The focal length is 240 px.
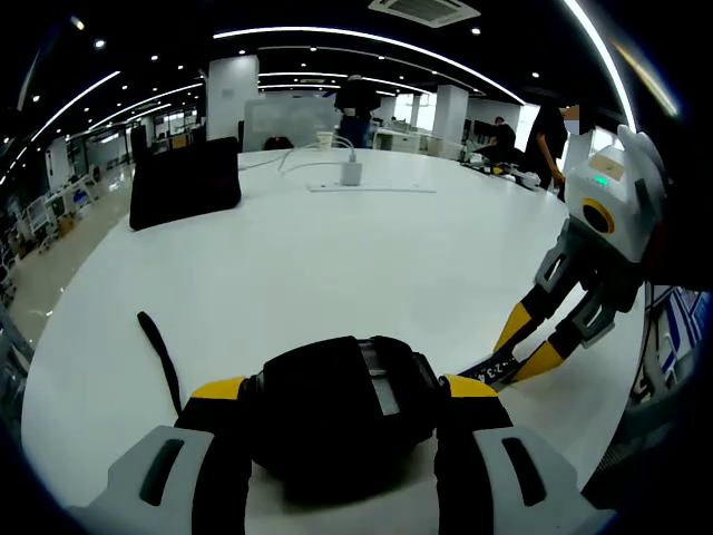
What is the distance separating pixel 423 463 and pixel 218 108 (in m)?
4.401

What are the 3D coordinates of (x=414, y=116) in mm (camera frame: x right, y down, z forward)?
(1711, -4279, 5273)

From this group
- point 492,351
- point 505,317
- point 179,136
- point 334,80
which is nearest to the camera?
point 492,351

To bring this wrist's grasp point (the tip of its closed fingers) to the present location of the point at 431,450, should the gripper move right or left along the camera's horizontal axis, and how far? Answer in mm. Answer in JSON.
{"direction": "right", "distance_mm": 47}

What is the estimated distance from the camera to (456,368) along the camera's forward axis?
0.168 metres

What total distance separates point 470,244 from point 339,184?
31.0 centimetres

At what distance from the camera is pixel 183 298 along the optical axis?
7.80 inches

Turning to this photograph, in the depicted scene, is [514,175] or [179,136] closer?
[514,175]

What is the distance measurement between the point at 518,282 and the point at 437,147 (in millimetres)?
5354

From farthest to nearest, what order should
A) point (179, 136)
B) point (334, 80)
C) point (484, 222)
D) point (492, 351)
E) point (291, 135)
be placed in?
point (334, 80), point (179, 136), point (291, 135), point (484, 222), point (492, 351)

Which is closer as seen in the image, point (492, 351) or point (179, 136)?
point (492, 351)

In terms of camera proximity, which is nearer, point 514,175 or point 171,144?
point 514,175

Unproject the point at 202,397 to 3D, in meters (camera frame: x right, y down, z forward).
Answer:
(-0.063, 0.052, 0.074)

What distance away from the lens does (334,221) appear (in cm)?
35.5

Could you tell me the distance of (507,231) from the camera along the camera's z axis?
0.418m

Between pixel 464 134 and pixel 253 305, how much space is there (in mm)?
6645

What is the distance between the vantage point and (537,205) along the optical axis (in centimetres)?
73.0

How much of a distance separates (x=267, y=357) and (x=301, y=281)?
94mm

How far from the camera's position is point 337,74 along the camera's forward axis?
3988 mm

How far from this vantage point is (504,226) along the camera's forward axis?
436mm

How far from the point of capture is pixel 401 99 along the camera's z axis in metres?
5.203

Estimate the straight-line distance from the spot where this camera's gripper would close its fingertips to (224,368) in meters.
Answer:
0.106

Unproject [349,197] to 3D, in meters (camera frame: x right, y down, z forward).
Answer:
(-0.006, -0.147, 0.448)

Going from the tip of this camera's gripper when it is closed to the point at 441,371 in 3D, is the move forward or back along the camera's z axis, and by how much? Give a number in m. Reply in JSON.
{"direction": "forward", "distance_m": 0.050}

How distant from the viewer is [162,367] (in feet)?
0.437

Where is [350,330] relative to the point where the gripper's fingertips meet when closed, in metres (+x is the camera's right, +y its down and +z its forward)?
(-0.005, -0.010, 0.079)

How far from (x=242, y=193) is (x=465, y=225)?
17.81 inches
